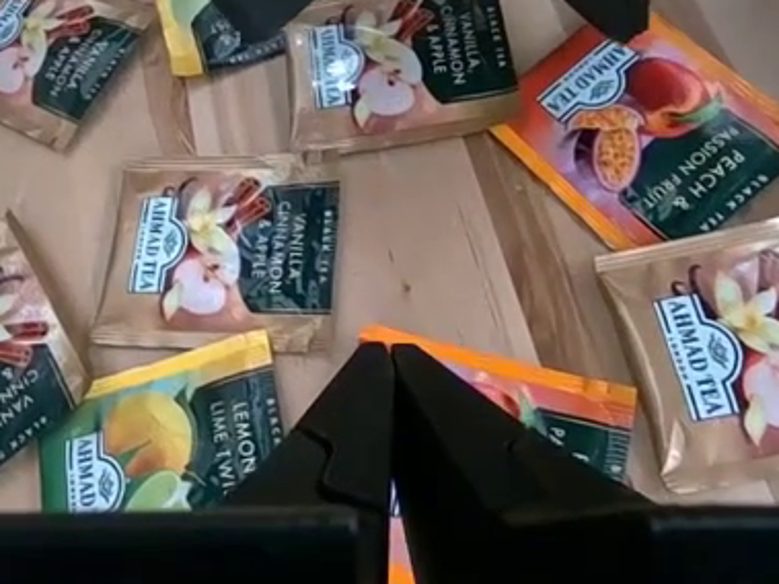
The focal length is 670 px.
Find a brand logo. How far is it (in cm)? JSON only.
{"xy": [699, 338], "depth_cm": 17.9}
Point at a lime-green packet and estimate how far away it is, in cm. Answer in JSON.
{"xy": [169, 434], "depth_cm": 19.0}
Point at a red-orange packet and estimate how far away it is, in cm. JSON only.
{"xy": [654, 138], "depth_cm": 20.2}
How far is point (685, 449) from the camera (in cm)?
17.1
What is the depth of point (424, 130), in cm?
21.4
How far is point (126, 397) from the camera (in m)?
0.20
